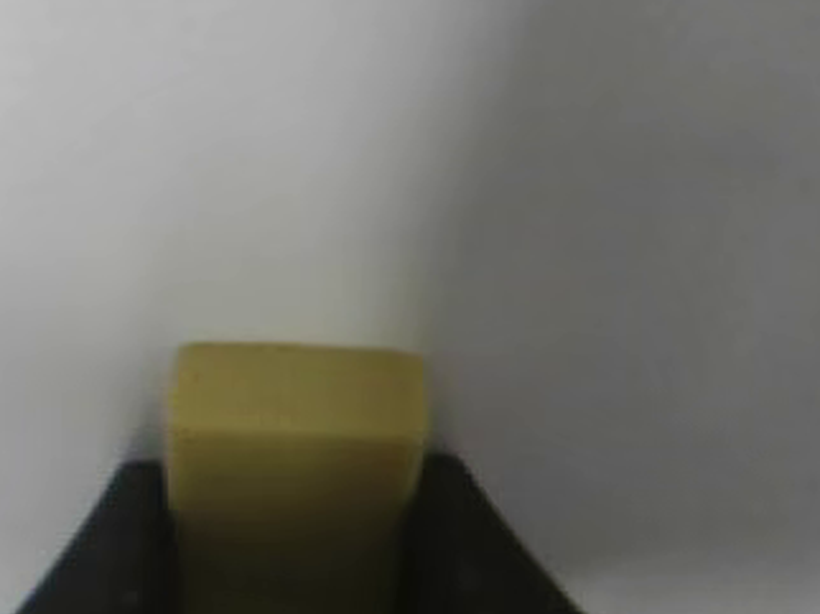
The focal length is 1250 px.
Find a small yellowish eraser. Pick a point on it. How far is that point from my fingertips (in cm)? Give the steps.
Where the fingertips would meet: pixel (294, 562), depth ≈ 12.1 cm
Small yellowish eraser: pixel (289, 515), depth ≈ 10.5 cm
Forward = object depth - fingertip depth = 10.5 - 12.1 = -1.6 cm
Right of the fingertips ≈ 0.0 cm
Down from the fingertips ≈ -0.7 cm
Distance = sqrt(forward^2 + right^2 + down^2) = sqrt((-1.6)^2 + 0.0^2 + (-0.7)^2) = 1.7 cm
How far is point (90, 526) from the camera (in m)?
0.10
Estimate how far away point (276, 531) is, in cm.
10.5
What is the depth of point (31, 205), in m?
0.10
